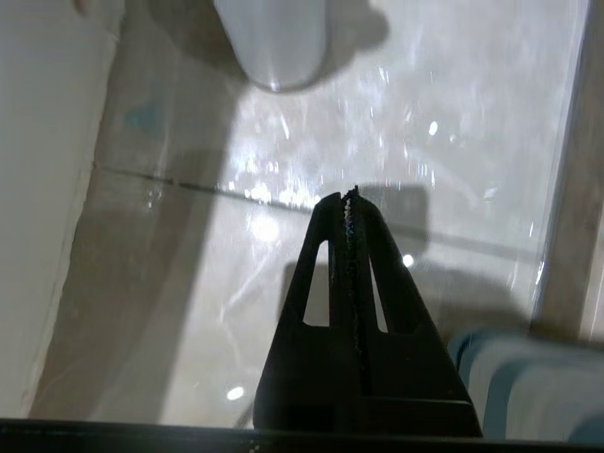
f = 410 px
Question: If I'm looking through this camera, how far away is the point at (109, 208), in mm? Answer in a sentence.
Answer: From where the picture was taken, the point at (109, 208) is about 270 mm away.

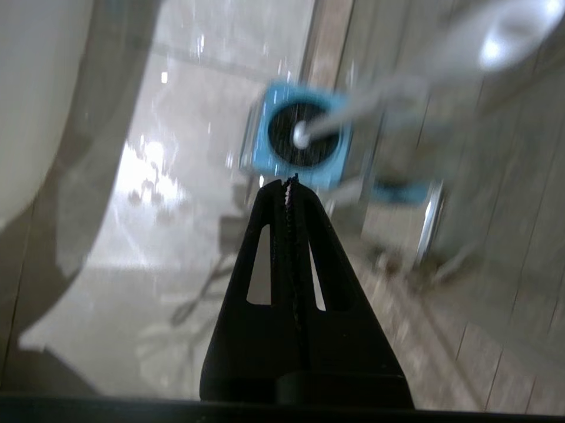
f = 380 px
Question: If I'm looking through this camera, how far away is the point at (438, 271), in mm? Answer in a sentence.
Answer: From where the picture was taken, the point at (438, 271) is about 271 mm away.

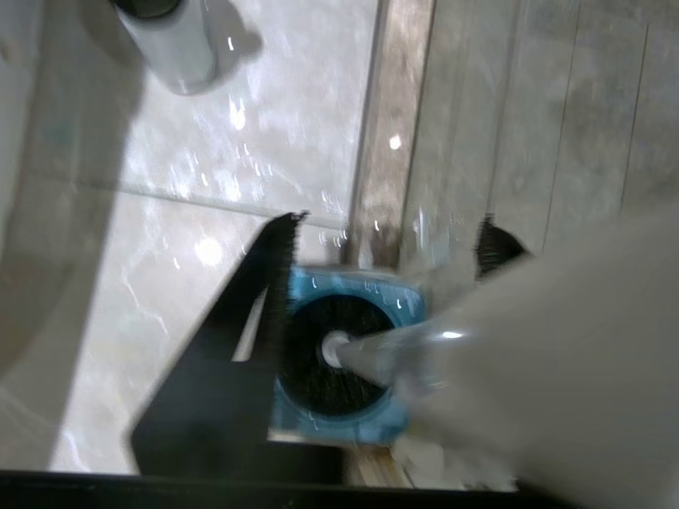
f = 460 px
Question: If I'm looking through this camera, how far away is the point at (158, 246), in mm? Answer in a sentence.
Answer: From where the picture was taken, the point at (158, 246) is about 431 mm away.

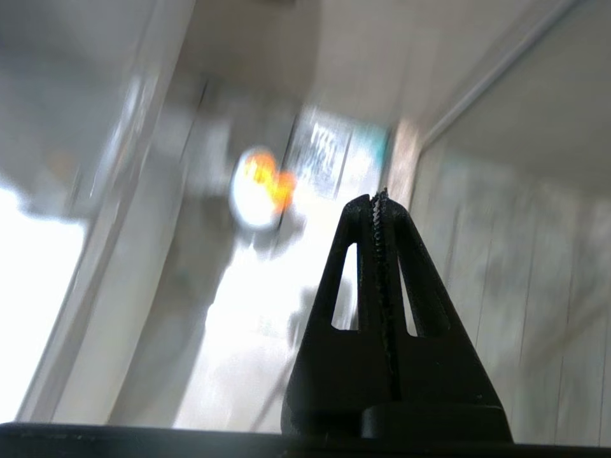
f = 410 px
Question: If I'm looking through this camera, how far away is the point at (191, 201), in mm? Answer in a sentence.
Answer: From where the picture was taken, the point at (191, 201) is about 702 mm away.

